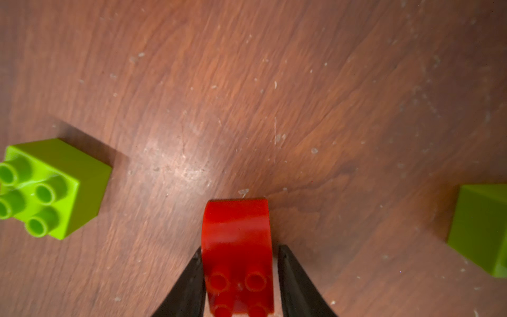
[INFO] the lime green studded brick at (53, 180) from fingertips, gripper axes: 3.1 inches left, then 1.9 inches up, then 0.1 inches back
